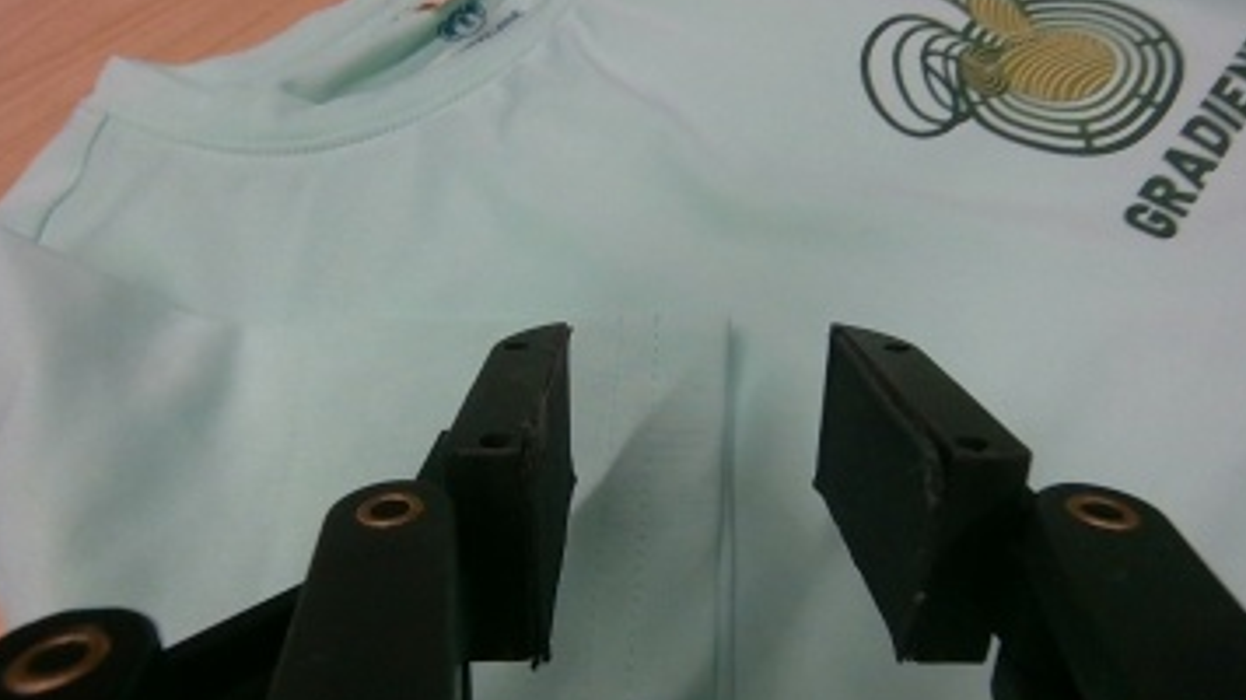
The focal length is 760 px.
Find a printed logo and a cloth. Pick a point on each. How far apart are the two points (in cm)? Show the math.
Printed logo: at (1055, 68), depth ~ 16.4 cm
Cloth: at (1027, 169), depth ~ 15.1 cm
Difference across the image ~ 2.9 cm
Depth difference = 16.4 - 15.1 = 1.3 cm
Straight-line distance = sqrt(difference across the image**2 + depth difference**2) = sqrt(2.9**2 + 1.3**2) = 3.2 cm
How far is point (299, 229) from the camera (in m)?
0.15
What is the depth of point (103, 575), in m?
0.10
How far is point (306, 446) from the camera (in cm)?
12.8
